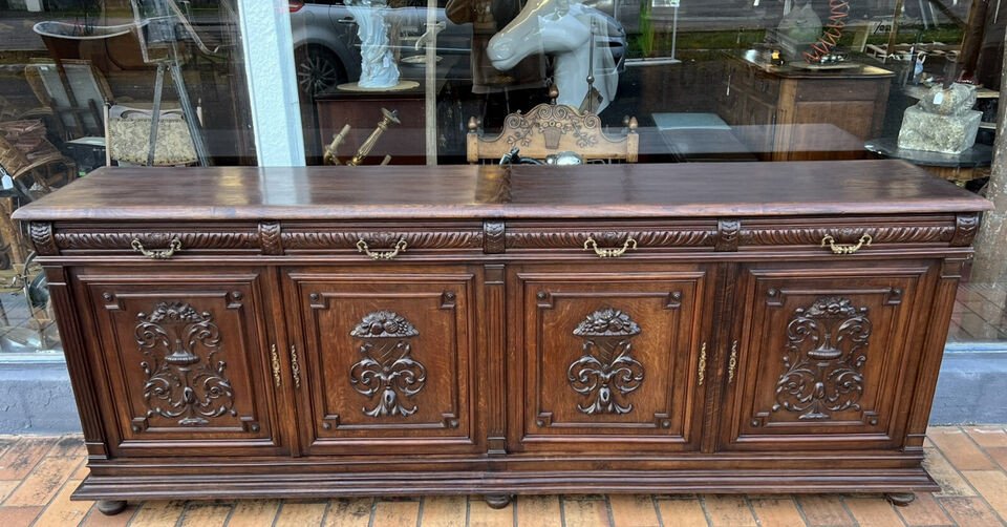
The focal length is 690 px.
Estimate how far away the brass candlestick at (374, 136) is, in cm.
277.9
